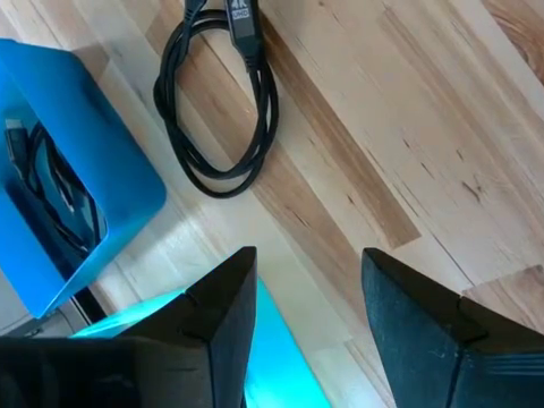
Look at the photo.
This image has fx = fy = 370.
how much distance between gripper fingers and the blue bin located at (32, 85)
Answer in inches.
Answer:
11.2
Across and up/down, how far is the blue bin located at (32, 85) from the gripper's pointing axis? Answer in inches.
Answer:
left: 7.8 and up: 1.9
